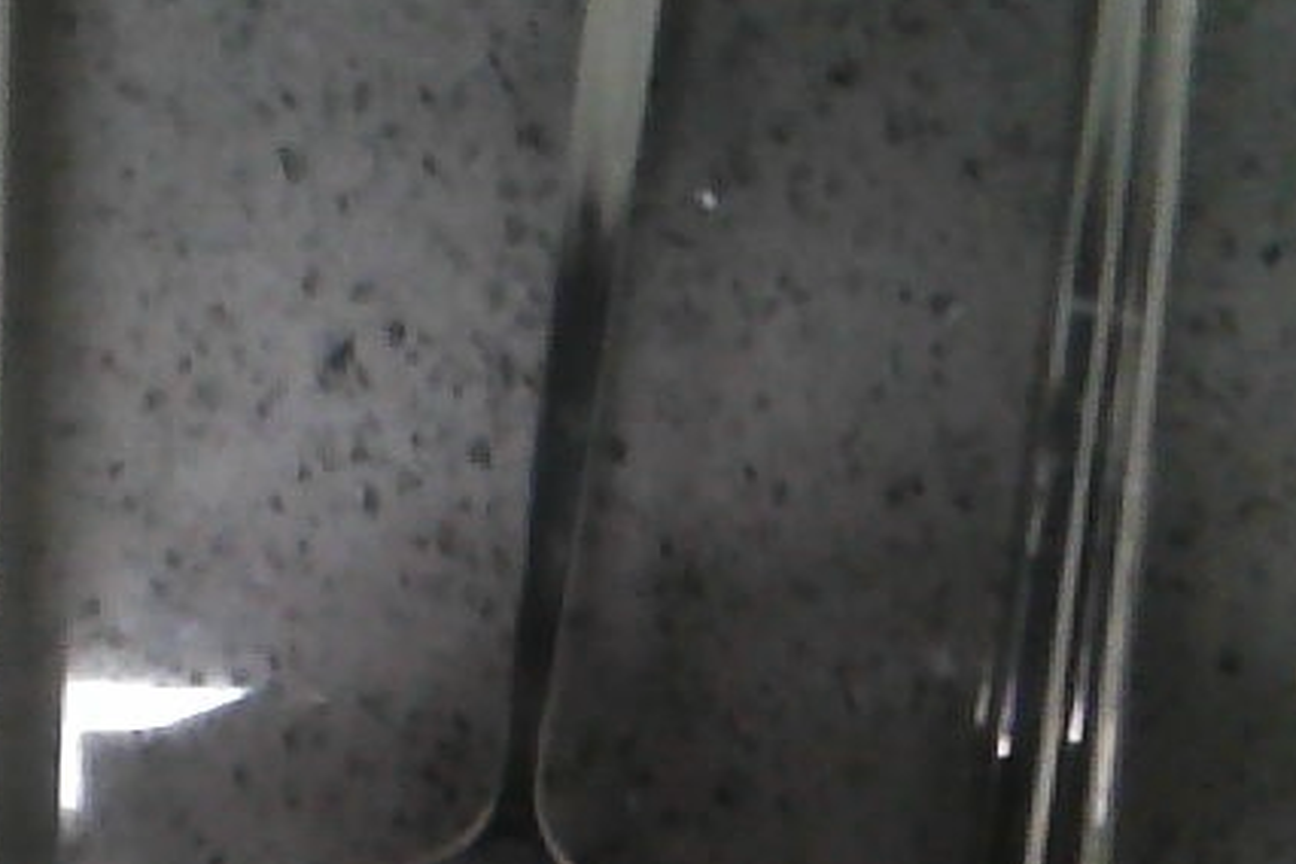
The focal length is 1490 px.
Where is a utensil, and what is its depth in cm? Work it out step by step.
Pixel: (1057, 698)
Edge pixels: (1024, 497), (1148, 510)
Apparent span = √((1148 − 1024)² + (510 − 497)²) = 125 px
True span ≈ 1.3 cm
Distance from the camera = focal length × true span / apparent span = 1490 × 1.3 / 125 = 15.5 cm
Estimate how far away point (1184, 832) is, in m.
0.163
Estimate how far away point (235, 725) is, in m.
0.159
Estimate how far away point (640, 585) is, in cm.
15.8
